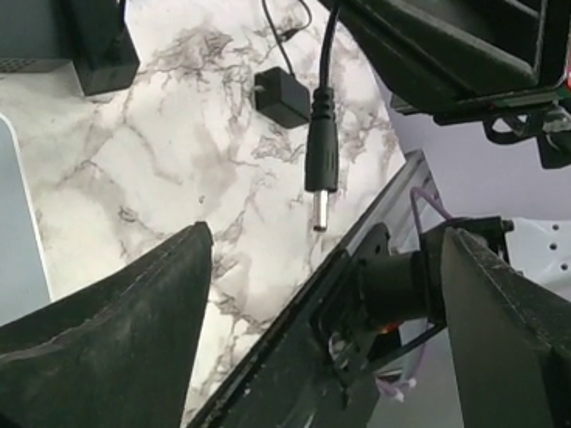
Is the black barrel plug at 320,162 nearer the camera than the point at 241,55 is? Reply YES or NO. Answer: YES
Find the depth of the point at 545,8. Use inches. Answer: about 7.2 inches
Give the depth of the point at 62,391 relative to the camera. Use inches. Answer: about 2.7 inches
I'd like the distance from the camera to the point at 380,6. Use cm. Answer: about 15.7 centimeters
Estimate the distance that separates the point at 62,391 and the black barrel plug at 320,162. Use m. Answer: about 0.090 meters
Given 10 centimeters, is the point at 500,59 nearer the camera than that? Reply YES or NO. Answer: NO
